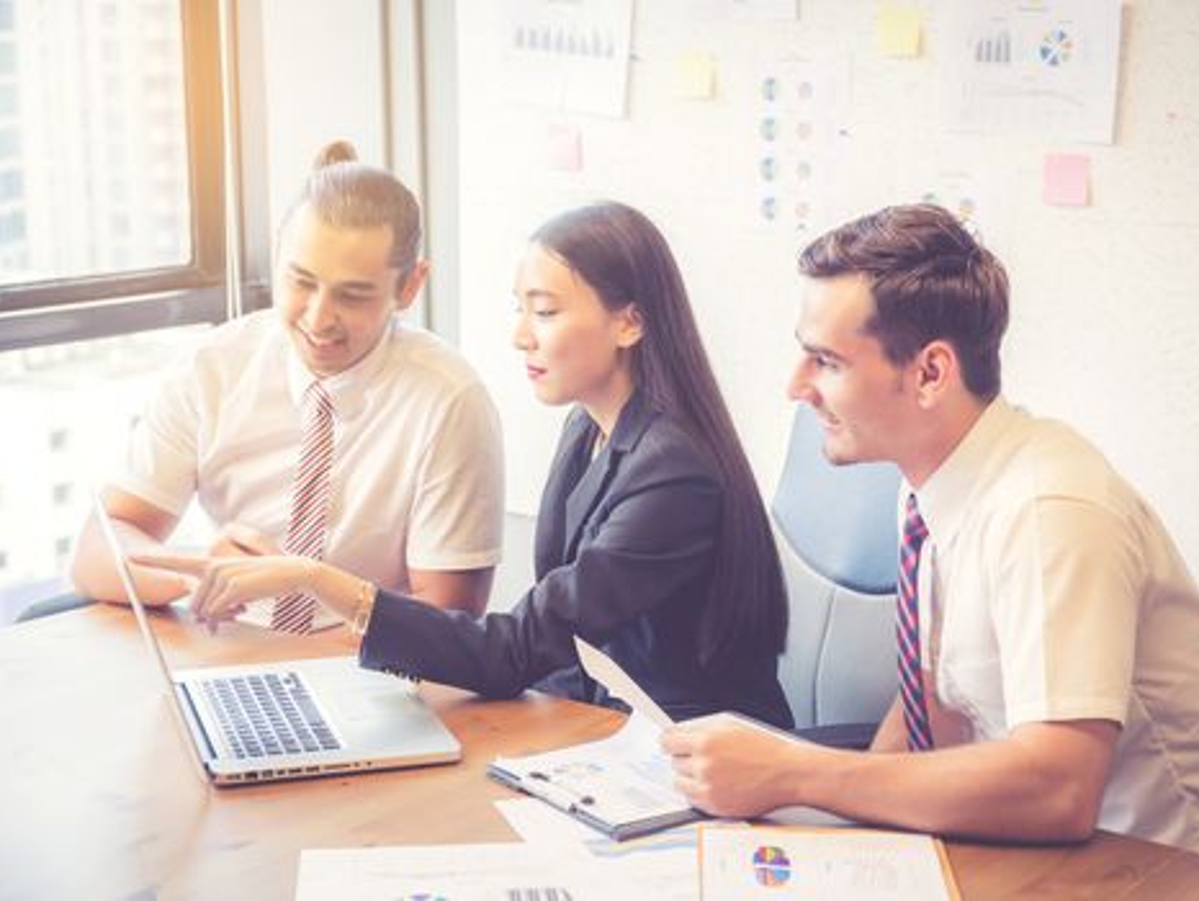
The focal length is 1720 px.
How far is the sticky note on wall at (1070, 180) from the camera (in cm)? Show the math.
Endpoints: (1067, 153), (1067, 207)
Actual size ≈ 8.1 cm
Size in pixels = 207 - 153 = 54 px
Distance from the camera = focal length · actual size / size in pixels = 1720 · 8.1 / 54 = 258.0 cm
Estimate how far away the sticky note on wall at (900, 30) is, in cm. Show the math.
Endpoints: (899, 2), (899, 57)
Actual size ≈ 8.7 cm
Size in pixels = 57 - 2 = 55 px
Distance from the camera = focal length · actual size / size in pixels = 1720 · 8.7 / 55 = 272.1 cm
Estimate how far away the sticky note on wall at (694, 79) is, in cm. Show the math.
Endpoints: (695, 52), (695, 100)
Actual size ≈ 8.3 cm
Size in pixels = 100 - 52 = 48 px
Distance from the camera = focal length · actual size / size in pixels = 1720 · 8.3 / 48 = 297.4 cm
